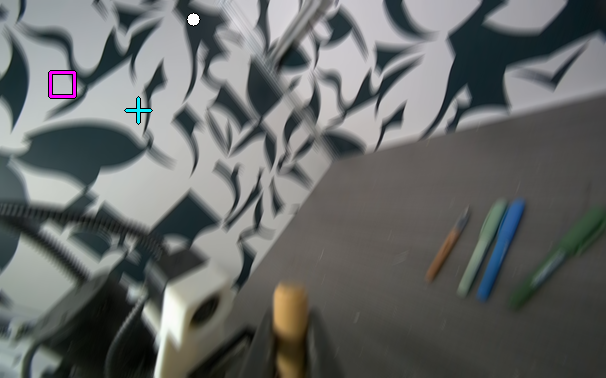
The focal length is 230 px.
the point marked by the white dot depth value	68.3 cm
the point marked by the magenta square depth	51.8 cm
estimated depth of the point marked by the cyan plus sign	59.8 cm
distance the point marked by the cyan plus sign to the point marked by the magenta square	15.6 cm
